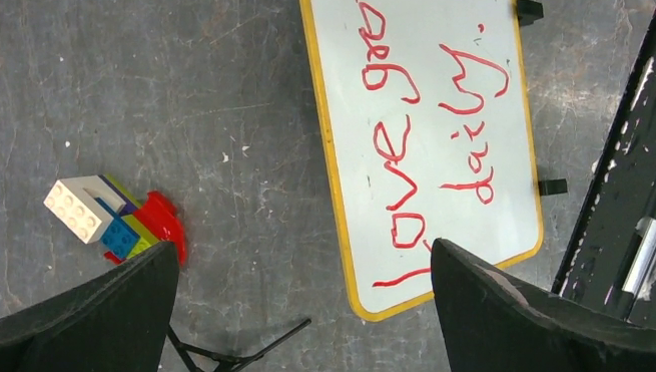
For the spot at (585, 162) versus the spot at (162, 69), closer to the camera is the spot at (585, 162).
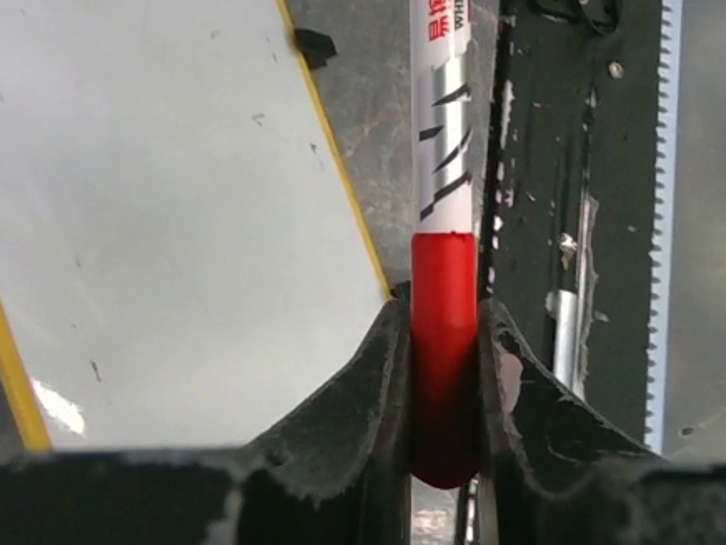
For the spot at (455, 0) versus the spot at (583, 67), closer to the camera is the spot at (455, 0).
